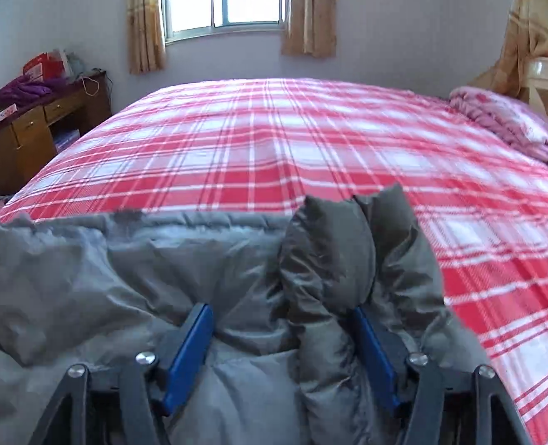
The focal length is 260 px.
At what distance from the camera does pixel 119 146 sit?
0.437 metres

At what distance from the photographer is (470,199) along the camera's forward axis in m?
0.281

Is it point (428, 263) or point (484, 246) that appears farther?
point (484, 246)

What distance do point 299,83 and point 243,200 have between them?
87.0 centimetres

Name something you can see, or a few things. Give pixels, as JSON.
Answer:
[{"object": "pink quilt", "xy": [516, 121]}]

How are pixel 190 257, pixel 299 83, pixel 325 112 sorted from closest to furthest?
pixel 190 257 → pixel 325 112 → pixel 299 83

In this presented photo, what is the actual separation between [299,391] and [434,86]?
7.829 ft

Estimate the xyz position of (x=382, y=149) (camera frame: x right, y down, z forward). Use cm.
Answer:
(18.1, -12.6, 39.3)

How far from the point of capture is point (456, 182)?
31.6 centimetres

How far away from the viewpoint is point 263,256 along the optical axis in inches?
4.85

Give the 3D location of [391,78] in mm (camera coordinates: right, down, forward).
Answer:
(917, -1168, 1652)

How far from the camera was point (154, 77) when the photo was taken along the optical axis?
167.1 cm

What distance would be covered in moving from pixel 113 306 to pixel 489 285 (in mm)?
296

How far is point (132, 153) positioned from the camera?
1.312 ft

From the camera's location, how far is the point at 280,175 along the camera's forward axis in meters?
0.315

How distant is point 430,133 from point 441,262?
0.443 metres

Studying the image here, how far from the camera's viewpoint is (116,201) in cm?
28.3

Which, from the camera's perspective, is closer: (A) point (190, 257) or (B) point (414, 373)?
(B) point (414, 373)
